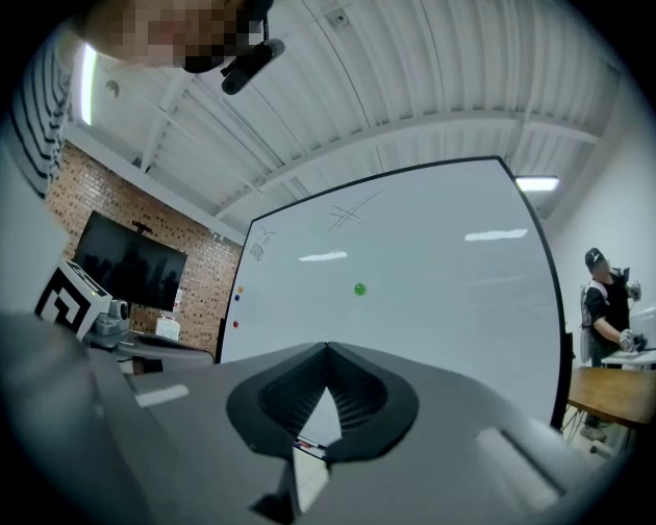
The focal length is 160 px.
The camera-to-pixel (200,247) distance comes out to 7.1 ft.
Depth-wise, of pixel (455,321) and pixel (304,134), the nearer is pixel (455,321).
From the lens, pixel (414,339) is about 1.0 ft away.
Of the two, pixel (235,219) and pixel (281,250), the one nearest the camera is pixel (281,250).
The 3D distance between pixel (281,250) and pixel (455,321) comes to 2.0 ft.
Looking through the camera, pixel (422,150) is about 4.8 ft away.
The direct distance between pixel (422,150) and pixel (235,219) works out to 9.9 ft.
